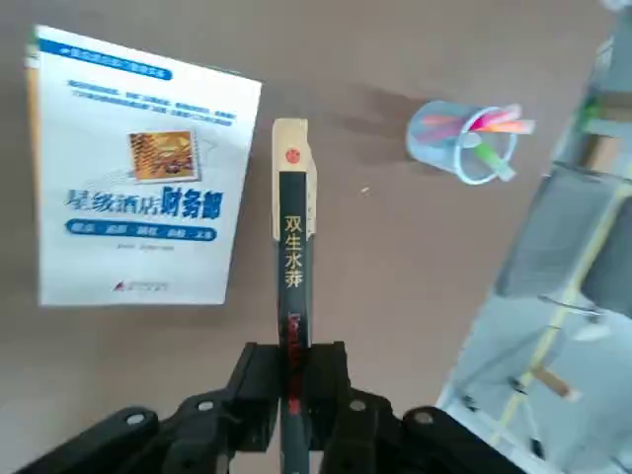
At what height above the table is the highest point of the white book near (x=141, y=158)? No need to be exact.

about 5cm

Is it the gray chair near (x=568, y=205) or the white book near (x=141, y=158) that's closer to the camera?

the white book

